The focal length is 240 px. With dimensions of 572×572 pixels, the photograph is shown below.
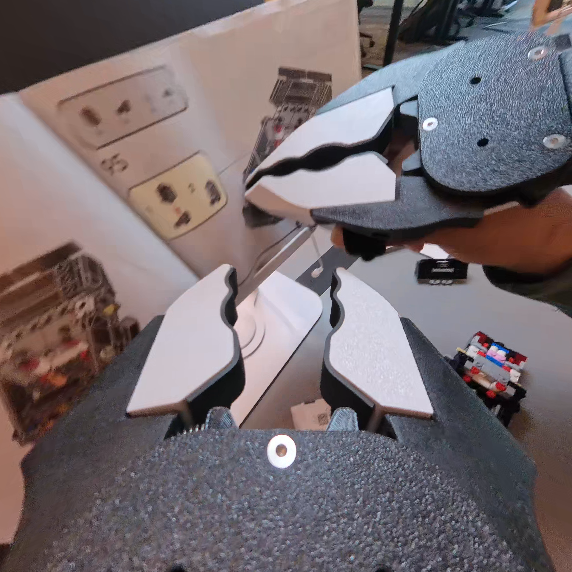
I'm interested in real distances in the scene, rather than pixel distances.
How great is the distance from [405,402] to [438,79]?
0.445 ft

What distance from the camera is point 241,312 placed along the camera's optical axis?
0.342m

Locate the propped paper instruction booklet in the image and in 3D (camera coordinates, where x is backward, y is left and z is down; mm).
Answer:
[192,130], at (-129, 50, -84)

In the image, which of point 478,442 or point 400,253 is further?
point 400,253

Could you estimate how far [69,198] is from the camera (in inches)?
3.91

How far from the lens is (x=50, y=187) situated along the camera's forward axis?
0.095 metres

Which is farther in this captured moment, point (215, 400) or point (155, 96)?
point (155, 96)

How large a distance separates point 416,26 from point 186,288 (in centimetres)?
453.2

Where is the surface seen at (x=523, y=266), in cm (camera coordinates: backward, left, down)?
(-14.9, -14.8, -1.2)

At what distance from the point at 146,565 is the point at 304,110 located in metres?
0.213

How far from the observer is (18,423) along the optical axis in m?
0.101

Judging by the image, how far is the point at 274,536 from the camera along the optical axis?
0.039 m

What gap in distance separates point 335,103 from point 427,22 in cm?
443.6

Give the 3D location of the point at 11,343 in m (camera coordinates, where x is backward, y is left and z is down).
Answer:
(-0.095, 0.109, 0.023)

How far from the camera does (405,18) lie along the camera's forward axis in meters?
3.153

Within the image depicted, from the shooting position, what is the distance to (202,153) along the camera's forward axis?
135 millimetres

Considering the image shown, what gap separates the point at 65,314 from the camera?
0.104 meters

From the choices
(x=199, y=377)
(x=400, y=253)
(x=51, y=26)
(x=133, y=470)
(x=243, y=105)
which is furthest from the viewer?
(x=400, y=253)
